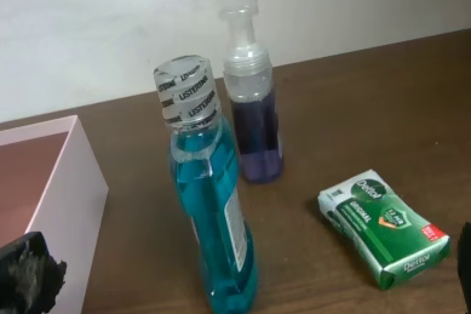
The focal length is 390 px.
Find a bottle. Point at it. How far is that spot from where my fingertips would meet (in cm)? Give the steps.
Where the fingertips would meet: at (236, 253), depth ≈ 9.5 cm
Bottle: at (201, 154), depth ≈ 21.2 cm
Ahead = object depth - fingertip depth = 21.2 - 9.5 = 11.7 cm
Right of the fingertips ≈ -1.9 cm
Down from the fingertips ≈ -1.0 cm
Straight-line distance = √(ahead² + right² + down²) = √(11.7² + (-1.9)² + (-1.0)²) = 11.9 cm
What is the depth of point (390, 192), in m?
0.302
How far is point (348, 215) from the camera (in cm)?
29.3
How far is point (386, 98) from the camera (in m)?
0.490
